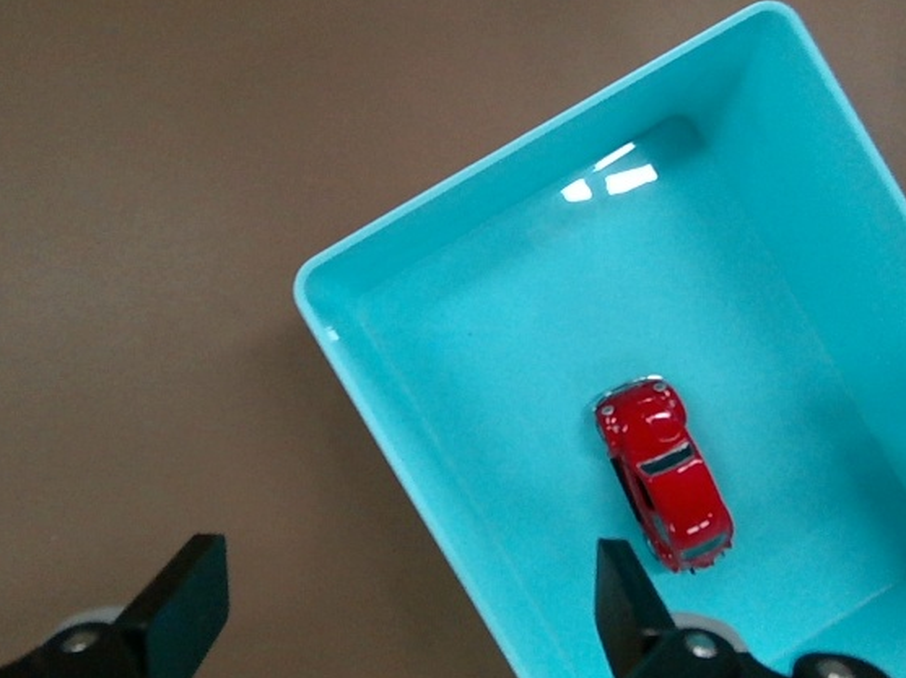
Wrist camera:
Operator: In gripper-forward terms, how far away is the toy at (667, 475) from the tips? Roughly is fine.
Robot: I'd say 15 centimeters.
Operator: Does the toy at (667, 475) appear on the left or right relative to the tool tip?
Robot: Right, I think.
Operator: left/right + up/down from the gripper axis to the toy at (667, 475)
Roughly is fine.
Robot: The gripper should go 12 centimeters right and 4 centimeters down.
